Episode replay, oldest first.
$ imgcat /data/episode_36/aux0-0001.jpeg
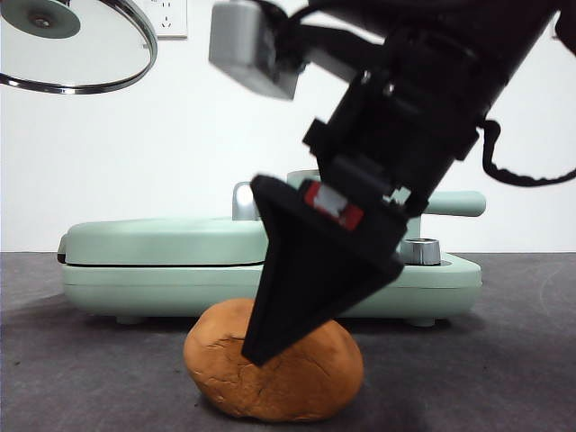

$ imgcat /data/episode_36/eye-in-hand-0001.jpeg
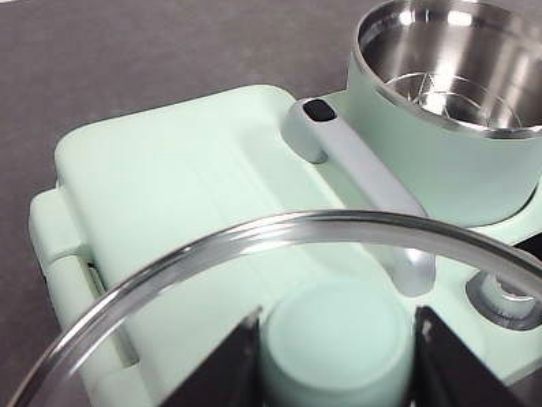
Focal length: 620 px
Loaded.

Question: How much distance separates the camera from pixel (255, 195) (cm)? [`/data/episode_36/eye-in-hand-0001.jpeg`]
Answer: 37.7 centimetres

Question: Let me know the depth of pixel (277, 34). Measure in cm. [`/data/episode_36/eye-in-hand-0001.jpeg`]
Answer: 65.1 centimetres

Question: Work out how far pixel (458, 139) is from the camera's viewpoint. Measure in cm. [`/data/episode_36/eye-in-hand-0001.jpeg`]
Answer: 35.7 centimetres

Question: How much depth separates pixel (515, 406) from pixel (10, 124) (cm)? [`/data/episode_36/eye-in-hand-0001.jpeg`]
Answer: 45.0 centimetres

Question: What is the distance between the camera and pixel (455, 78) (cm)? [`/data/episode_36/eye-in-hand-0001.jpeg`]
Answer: 47.6 centimetres

